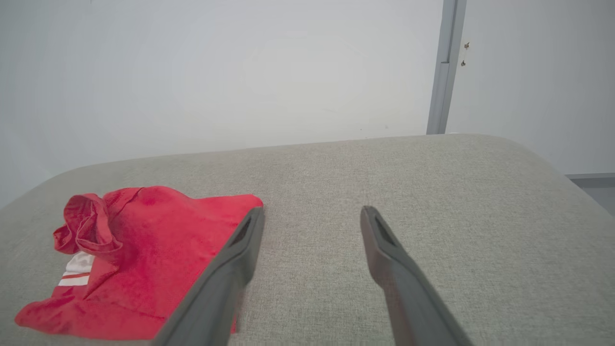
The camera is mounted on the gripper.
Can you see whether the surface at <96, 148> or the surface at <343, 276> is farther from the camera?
the surface at <96, 148>

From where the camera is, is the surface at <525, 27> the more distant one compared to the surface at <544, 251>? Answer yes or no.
yes

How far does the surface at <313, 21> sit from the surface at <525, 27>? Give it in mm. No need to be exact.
roughly 514 mm

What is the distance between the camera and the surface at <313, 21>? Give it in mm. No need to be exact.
roughly 525 mm

